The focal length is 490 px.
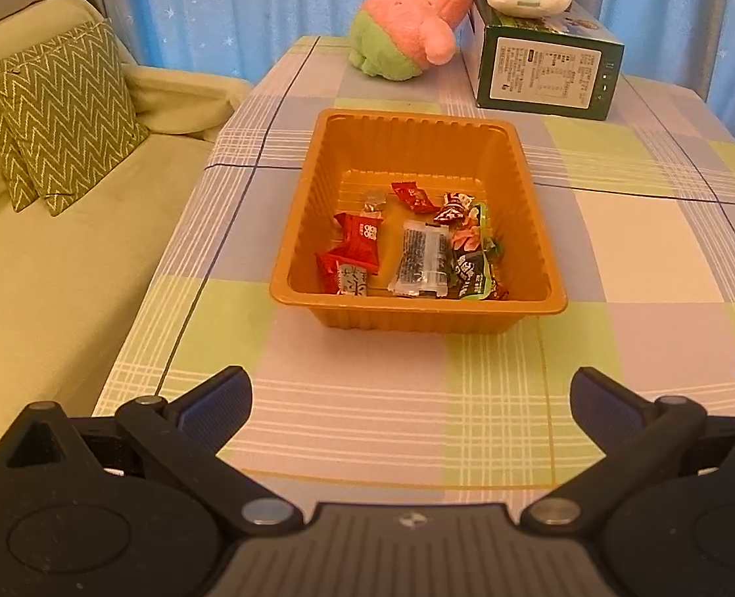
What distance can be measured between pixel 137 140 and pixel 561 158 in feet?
3.54

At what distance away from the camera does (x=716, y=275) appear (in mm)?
436

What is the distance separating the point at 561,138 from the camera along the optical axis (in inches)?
23.59

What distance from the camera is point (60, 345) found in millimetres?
775

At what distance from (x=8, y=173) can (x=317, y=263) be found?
1.05 m

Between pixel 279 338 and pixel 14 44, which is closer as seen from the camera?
pixel 279 338

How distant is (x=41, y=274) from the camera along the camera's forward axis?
0.88 meters

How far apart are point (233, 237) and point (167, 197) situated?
0.67 metres

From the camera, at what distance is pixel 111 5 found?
1117 mm

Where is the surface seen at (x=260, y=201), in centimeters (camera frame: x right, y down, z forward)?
(-11.5, -10.2, 50.7)

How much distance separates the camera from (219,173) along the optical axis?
1.758ft

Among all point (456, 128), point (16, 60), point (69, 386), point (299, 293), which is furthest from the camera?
point (16, 60)

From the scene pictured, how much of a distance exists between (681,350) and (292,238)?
356 millimetres

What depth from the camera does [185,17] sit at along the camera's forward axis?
3.742 feet

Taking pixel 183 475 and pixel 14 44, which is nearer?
pixel 183 475

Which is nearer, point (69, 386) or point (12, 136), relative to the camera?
point (69, 386)

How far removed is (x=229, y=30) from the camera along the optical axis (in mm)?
1151

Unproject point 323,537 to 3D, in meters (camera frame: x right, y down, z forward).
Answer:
(-0.006, 0.031, 0.059)

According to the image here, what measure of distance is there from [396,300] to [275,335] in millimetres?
115

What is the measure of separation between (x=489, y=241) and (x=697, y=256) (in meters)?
0.25

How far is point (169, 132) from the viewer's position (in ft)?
3.98

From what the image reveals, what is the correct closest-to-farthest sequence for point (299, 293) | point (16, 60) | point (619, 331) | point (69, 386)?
point (299, 293) → point (619, 331) → point (69, 386) → point (16, 60)

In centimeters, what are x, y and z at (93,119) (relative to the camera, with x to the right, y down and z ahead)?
(-69.2, -42.1, 102.1)
